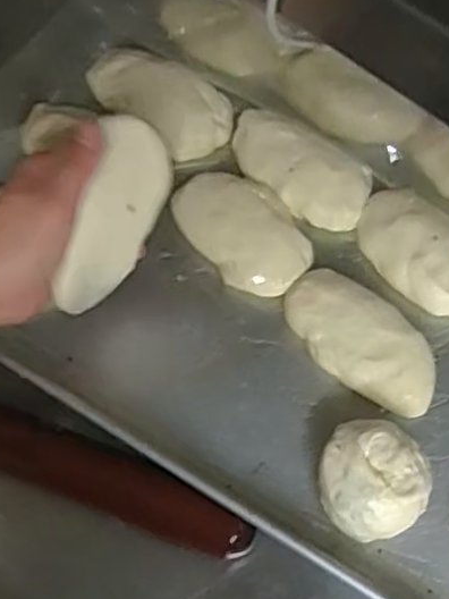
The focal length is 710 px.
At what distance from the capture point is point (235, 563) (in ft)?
1.512

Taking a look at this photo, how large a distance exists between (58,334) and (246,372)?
142mm

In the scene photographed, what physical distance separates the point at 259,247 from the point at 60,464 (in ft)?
0.689

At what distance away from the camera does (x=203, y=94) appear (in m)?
0.620

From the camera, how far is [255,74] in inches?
25.31

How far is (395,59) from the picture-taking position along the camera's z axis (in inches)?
12.24

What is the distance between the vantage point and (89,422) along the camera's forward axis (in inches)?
19.02

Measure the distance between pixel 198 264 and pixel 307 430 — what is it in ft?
0.515

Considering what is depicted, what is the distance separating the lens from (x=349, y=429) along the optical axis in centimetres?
45.6

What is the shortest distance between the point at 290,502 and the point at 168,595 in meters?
0.103

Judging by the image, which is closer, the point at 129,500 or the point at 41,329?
the point at 129,500

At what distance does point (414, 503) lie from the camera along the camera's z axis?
0.420 m

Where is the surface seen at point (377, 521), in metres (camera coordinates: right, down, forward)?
(0.096, 0.140, 0.428)

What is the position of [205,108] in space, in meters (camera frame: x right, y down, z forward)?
(-0.010, -0.146, 0.620)

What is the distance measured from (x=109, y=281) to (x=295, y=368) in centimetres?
14.2

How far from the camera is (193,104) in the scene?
618 mm

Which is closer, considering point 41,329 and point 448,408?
point 448,408

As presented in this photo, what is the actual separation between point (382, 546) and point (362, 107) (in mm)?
348

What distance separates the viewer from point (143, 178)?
0.468 metres

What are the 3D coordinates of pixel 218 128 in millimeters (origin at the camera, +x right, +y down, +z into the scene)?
(0, -132, 623)
